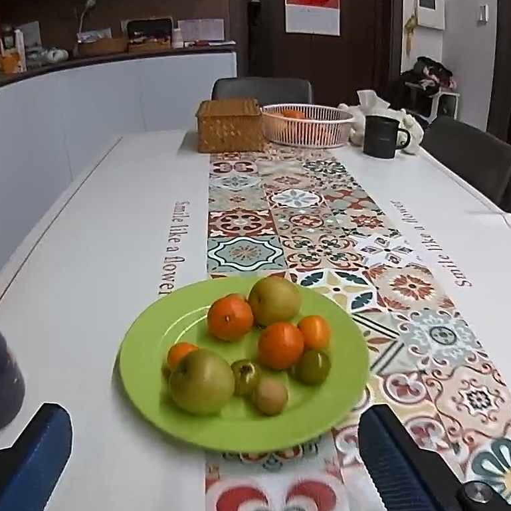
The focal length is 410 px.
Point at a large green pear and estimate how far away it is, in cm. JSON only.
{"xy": [201, 381], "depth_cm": 28.7}
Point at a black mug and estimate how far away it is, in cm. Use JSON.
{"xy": [383, 137], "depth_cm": 86.2}
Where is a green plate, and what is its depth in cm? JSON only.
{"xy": [153, 419], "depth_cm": 29.3}
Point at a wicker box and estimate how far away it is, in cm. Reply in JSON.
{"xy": [230, 127], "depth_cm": 88.4}
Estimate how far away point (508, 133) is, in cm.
150.9
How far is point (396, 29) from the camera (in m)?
1.77
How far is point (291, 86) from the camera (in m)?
1.30
